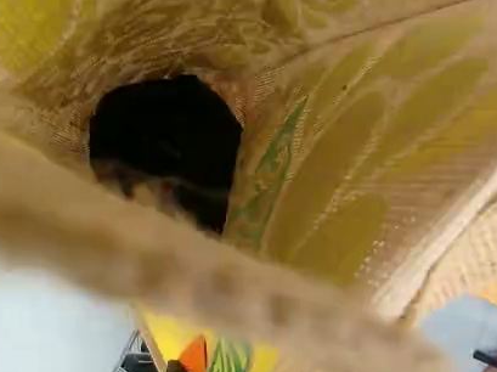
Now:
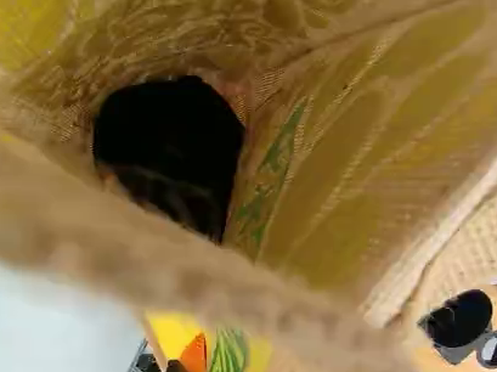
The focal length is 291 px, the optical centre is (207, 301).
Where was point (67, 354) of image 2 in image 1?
[42, 312]
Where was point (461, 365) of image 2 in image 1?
hidden
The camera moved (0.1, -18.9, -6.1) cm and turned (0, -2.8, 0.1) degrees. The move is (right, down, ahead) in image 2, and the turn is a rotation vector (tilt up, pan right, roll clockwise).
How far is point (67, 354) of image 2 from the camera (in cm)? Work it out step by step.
Same point in image 1: (42, 312)
Lens distortion: small
Without the rotation = (42, 312) rotated by (0, 2.8, -0.1) degrees = (60, 312)
Parallax in y = 312 − 354 = -42 px
Pixels from centre = 312 − 301 = 11 px
Depth = (focal length × move down − pixels from centre × move ahead) / parallax = (291 × (-18.9) − 11 × (-6.1)) / (-42) = (-5499.9 − (-67.1)) / (-42) = -5432.8 / (-42) = 129.4 cm
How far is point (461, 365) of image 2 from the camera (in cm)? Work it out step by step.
Same point in image 1: hidden, so can't triangulate
Estimated depth ≈ 59.2 cm
